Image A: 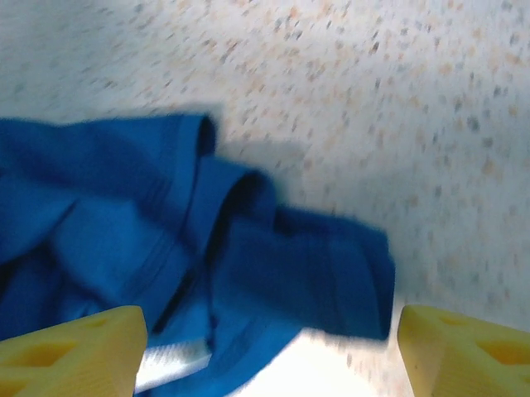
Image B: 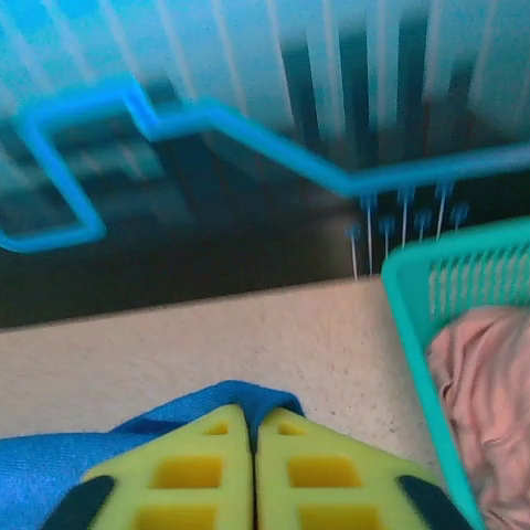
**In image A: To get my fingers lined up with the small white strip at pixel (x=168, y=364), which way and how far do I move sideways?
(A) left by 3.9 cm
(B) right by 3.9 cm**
(A) left by 3.9 cm

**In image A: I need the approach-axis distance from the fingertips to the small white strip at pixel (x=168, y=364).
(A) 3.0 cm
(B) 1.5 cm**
(B) 1.5 cm

